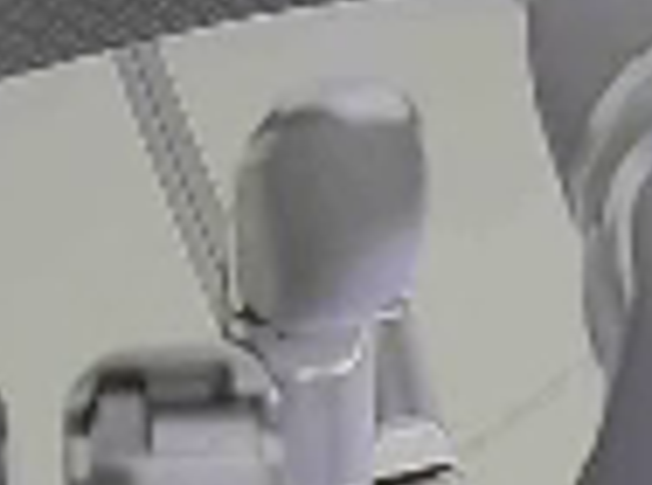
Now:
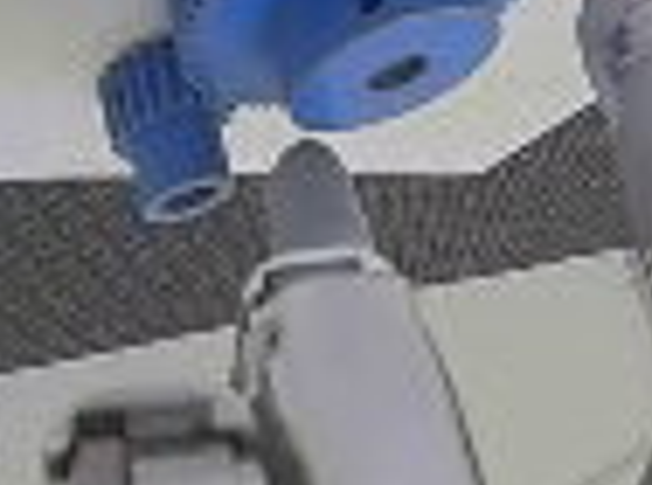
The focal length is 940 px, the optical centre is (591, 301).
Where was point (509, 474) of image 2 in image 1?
out of view
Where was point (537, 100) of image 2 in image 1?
out of view
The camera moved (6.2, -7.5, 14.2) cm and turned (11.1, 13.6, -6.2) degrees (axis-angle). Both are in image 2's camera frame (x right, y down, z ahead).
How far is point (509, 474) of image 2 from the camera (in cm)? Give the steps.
Match in image 1: out of view, so can't triangulate
Depth by eye ≈ 126.1 cm
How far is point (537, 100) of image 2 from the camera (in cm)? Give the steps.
Match in image 1: out of view, so can't triangulate
Depth by eye ≈ 27.0 cm
